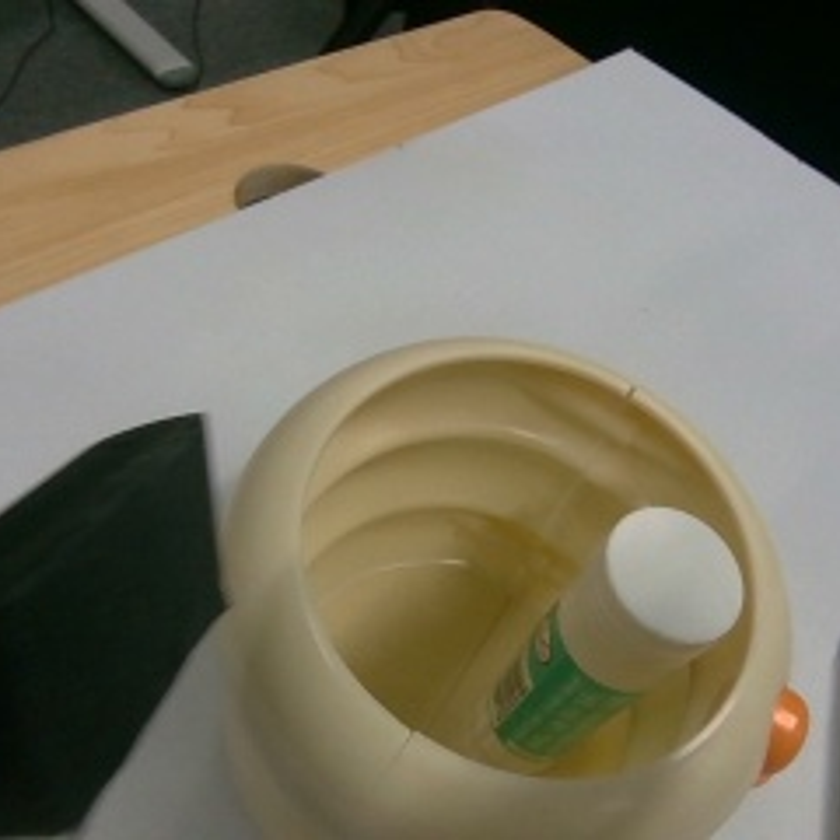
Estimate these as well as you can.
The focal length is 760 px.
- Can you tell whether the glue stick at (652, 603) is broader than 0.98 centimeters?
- Yes.
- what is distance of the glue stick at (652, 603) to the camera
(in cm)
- 12.5 centimeters.
